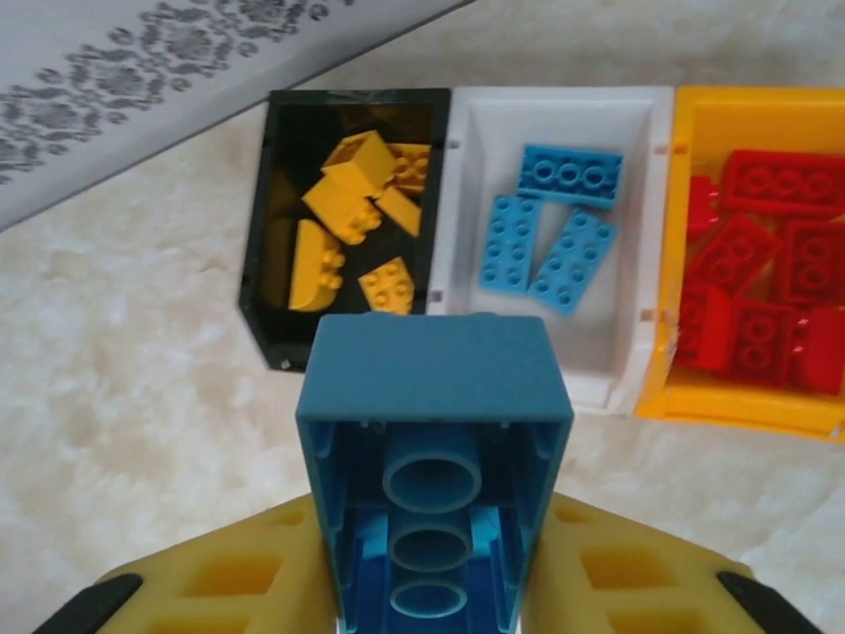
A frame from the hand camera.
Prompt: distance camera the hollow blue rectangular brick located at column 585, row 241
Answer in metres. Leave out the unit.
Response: 0.331

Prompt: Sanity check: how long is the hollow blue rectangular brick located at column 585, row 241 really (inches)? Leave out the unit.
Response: 2.4

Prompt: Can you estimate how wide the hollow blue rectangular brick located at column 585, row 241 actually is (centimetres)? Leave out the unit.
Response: 3.2

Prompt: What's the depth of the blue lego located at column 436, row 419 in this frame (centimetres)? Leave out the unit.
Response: 5.9

